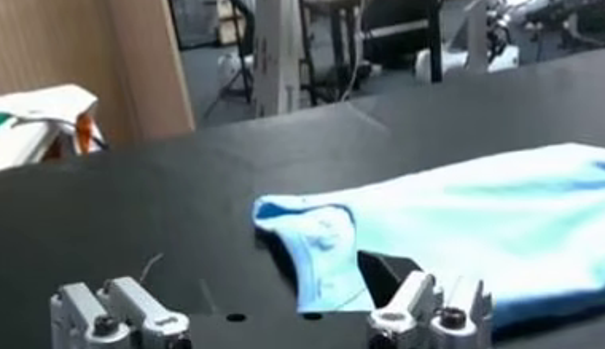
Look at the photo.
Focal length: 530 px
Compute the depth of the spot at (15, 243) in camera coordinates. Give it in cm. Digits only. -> 48.5
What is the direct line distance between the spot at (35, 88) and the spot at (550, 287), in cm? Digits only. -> 182.3
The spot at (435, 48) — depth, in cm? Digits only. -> 259.5
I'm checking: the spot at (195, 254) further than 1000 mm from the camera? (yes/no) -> no
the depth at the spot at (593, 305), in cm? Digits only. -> 32.2
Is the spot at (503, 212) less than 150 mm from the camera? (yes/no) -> no
